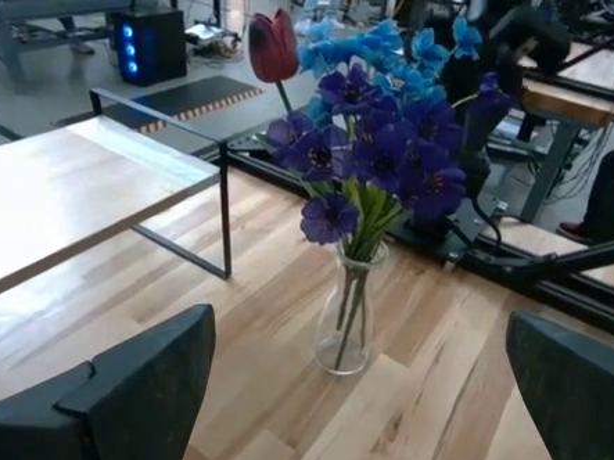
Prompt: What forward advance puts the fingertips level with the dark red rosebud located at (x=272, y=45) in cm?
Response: 24.3cm

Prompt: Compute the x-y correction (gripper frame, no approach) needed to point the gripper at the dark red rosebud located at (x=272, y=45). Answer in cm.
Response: 4.8cm left and 8.5cm up

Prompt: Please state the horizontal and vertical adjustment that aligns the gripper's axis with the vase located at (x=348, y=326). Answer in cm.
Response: 1.1cm right and 16.2cm down

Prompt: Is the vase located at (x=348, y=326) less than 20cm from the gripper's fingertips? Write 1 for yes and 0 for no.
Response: 0

